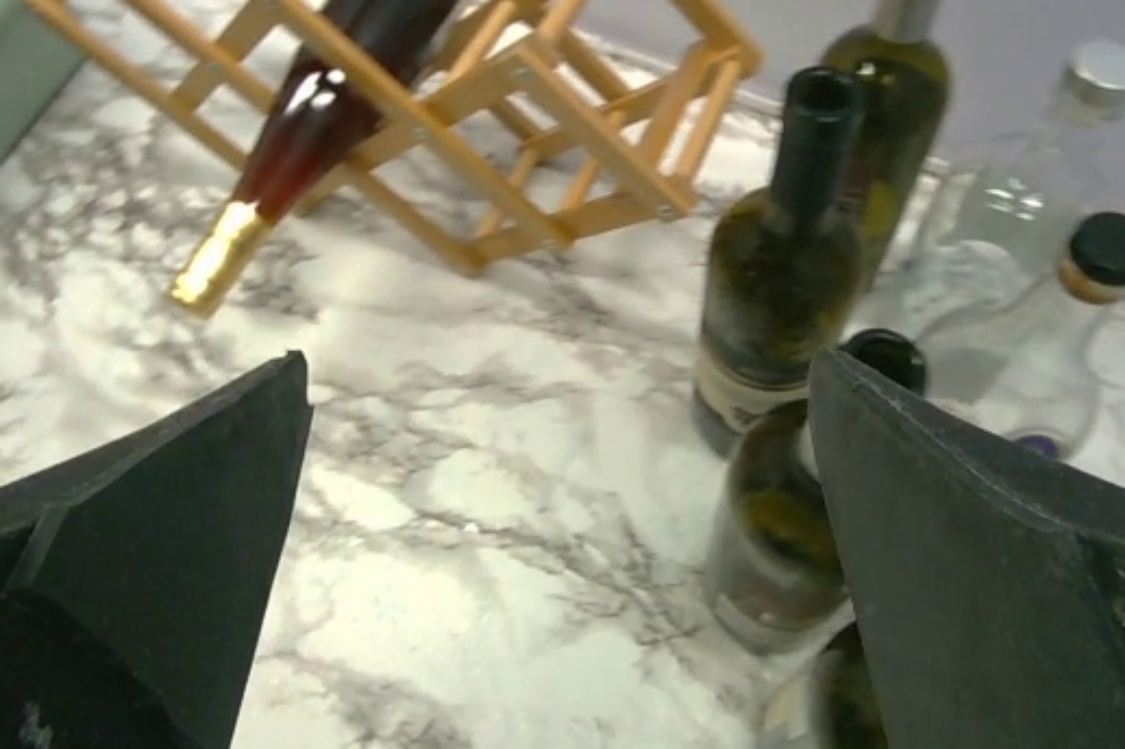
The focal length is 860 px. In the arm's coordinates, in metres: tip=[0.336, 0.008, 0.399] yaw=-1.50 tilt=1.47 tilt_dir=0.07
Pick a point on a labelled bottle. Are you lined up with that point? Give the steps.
Labelled bottle: pixel (773, 575)
Where the gripper would land if lowered straight down: (612, 693)
Offset right in the picture ≈ 0.070 m
Offset up in the picture ≈ 0.020 m
Picture right, in the arm's axes = (cos(yaw), sin(yaw)) = (cos(-1.50), sin(-1.50)) = (0.071, -0.997)
Picture up, in the arm's axes = (-sin(yaw), cos(yaw)) = (0.997, 0.071)
Move = offset right · picture right + offset up · picture up = 0.070 · (0.071, -0.997) + 0.020 · (0.997, 0.071) = (0.025, -0.068) m
Goal = tip + move = (0.336, 0.008) + (0.025, -0.068) = (0.361, -0.060) m
Distance to move = √(0.025² + (-0.068)²) = 0.072 m
Lined up (within 0.02 m)? 0.072 ≥ 0.02, so no
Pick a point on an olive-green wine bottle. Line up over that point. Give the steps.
Olive-green wine bottle: pixel (899, 68)
Where the gripper would land if lowered straight down: (612, 693)
Offset right in the picture ≈ 0.157 m
Offset up in the picture ≈ 0.253 m
Picture right, in the arm's axes = (cos(yaw), sin(yaw)) = (cos(-1.50), sin(-1.50)) = (0.071, -0.997)
Picture up, in the arm's axes = (-sin(yaw), cos(yaw)) = (0.997, 0.071)
Move = offset right · picture right + offset up · picture up = 0.157 · (0.071, -0.997) + 0.253 · (0.997, 0.071) = (0.263, -0.139) m
Goal = tip + move = (0.336, 0.008) + (0.263, -0.139) = (0.599, -0.131) m
Distance to move = √(0.263² + (-0.139)²) = 0.297 m
Lined up before the move (within 0.02 m)? 0.297 ≥ 0.02, so no
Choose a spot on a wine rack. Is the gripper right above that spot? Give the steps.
Wine rack: pixel (488, 79)
Where the gripper would land if lowered straight down: (612, 693)
Offset right in the picture ≈ -0.051 m
Offset up in the picture ≈ 0.256 m
Picture right, in the arm's axes = (cos(yaw), sin(yaw)) = (cos(-1.50), sin(-1.50)) = (0.071, -0.997)
Picture up, in the arm's axes = (-sin(yaw), cos(yaw)) = (0.997, 0.071)
Move = offset right · picture right + offset up · picture up = -0.051 · (0.071, -0.997) + 0.256 · (0.997, 0.071) = (0.252, 0.069) m
Goal = tip + move = (0.336, 0.008) + (0.252, 0.069) = (0.588, 0.077) m
Distance to move = √(0.252² + 0.069²) = 0.261 m
Lined up (within 0.02 m)? 0.261 ≥ 0.02, so no
